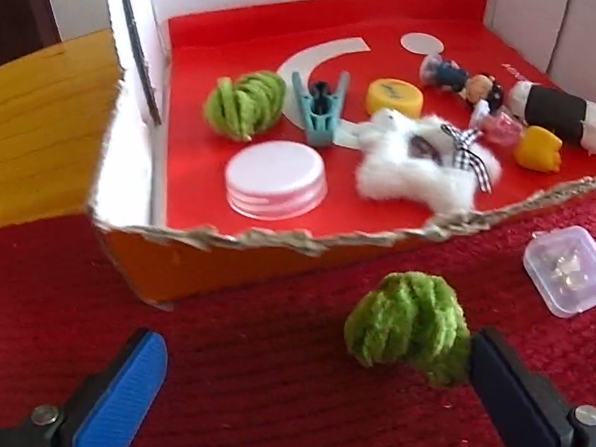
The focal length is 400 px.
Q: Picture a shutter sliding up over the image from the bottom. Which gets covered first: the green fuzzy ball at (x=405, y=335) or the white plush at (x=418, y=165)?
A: the green fuzzy ball
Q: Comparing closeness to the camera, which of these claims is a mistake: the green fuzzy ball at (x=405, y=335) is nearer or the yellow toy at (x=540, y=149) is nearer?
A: the yellow toy is nearer
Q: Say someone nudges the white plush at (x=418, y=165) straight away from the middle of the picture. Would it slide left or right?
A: right
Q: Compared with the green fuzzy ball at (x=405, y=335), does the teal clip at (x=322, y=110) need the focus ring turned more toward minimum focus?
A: no
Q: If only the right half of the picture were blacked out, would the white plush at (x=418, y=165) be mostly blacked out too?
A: yes
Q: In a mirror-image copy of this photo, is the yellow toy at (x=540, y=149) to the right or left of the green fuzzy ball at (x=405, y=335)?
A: left
